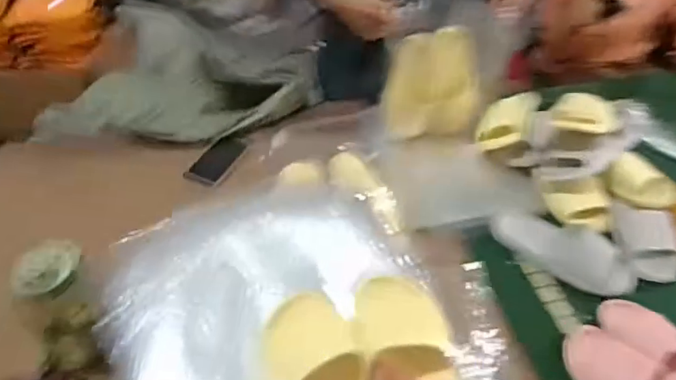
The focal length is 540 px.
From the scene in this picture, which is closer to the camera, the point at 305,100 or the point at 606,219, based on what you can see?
the point at 606,219

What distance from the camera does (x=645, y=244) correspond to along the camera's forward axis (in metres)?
1.05

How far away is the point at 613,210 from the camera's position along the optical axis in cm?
107.8

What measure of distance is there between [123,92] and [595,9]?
122.6cm

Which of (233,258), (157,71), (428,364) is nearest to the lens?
(428,364)

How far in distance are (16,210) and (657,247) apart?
3.843ft

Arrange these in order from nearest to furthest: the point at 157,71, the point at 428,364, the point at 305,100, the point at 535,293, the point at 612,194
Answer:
the point at 428,364, the point at 535,293, the point at 612,194, the point at 157,71, the point at 305,100

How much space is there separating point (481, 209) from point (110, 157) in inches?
31.75

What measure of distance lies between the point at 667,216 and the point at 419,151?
51.7 centimetres

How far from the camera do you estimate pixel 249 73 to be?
1401mm

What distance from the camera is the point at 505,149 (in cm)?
117.7

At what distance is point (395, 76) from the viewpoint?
1.15 metres

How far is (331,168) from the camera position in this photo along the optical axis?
1.06 meters

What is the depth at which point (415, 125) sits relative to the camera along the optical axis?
3.899ft

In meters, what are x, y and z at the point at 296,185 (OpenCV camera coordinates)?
(-0.078, -0.009, 1.018)

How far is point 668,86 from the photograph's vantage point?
1.51m

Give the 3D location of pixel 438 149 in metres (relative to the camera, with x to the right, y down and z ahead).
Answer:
(0.229, -0.094, 1.207)

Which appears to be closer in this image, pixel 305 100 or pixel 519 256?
pixel 519 256

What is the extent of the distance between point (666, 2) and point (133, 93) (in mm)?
1487

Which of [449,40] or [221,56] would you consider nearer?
[449,40]

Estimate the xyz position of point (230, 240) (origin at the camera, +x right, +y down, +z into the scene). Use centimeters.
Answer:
(-13.6, 6.3, 69.0)

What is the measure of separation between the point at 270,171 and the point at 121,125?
0.39 meters

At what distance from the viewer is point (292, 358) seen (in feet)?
1.95
